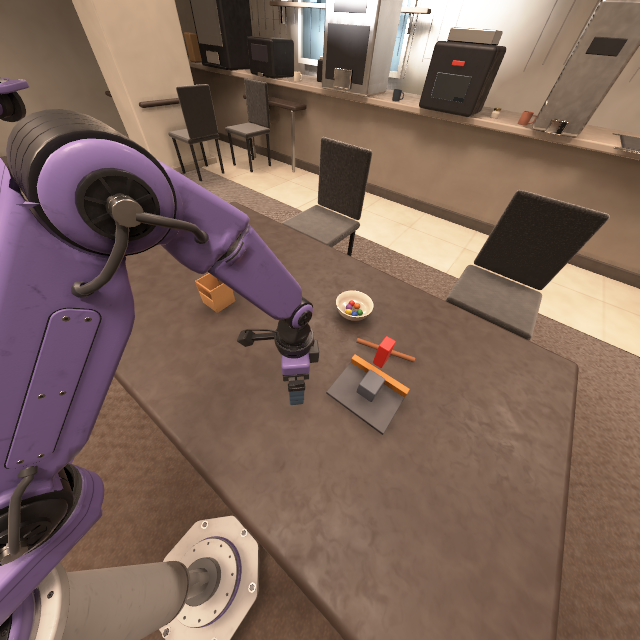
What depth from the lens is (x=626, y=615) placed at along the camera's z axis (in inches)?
38.73

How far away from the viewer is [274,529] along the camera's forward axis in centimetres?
52.1

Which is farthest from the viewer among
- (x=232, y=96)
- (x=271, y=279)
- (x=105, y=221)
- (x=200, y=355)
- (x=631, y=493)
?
(x=232, y=96)

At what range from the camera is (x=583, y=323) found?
201.1 cm

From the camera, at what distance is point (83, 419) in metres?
0.215

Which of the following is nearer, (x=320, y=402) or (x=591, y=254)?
(x=320, y=402)

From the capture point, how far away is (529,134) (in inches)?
85.39

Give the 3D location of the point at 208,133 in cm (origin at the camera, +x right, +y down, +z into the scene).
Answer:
(-134.3, -224.7, 310.4)

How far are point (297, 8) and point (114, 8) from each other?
252.8cm

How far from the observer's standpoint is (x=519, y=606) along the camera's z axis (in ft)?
1.538

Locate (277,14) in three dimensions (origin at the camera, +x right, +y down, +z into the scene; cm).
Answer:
(-63.3, -454.9, 383.8)

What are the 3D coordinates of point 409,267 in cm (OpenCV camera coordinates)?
(82.6, -48.5, 237.9)

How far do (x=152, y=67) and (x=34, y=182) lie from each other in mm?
4124

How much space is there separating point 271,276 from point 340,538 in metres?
0.545

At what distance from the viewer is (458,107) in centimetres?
228.3

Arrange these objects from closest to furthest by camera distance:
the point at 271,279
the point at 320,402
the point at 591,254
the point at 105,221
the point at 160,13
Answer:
1. the point at 105,221
2. the point at 271,279
3. the point at 320,402
4. the point at 591,254
5. the point at 160,13

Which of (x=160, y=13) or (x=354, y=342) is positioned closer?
(x=354, y=342)

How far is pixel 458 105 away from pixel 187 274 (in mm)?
2751

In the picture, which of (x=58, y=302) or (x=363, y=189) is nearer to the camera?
(x=58, y=302)

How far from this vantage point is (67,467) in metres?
0.275

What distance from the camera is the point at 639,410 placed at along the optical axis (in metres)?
1.555

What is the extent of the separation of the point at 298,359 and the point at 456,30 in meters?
3.128

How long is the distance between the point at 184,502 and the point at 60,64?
5.767 m
